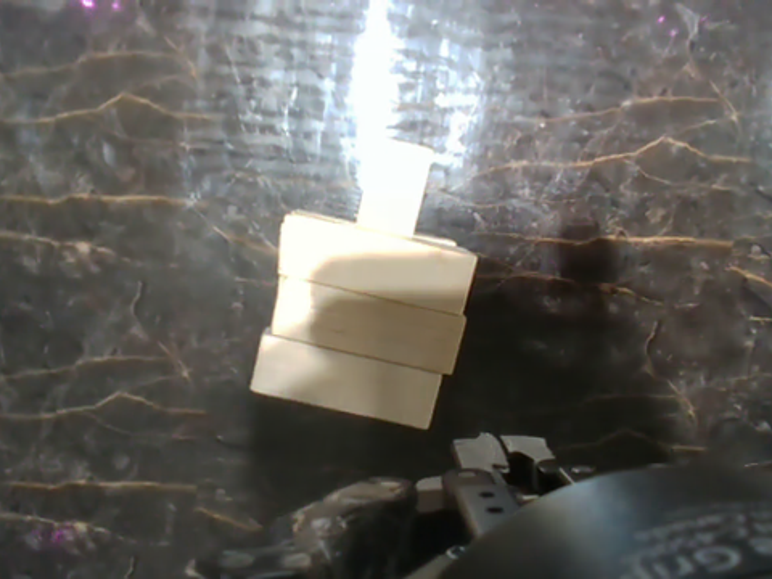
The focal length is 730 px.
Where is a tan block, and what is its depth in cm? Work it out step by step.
Pixel: (335, 319)
Endpoints: (277, 305), (459, 347)
Apparent size = sqrt((459 - 277)^2 + (347 - 305)^2) = 187 px
Physical size ≈ 7.5 cm
Depth = focal length * physical size / apparent size = 730 * 7.5 / 187 = 29.3 cm
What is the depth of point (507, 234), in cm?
35.8
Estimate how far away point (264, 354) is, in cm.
29.3
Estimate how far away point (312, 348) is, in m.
0.293
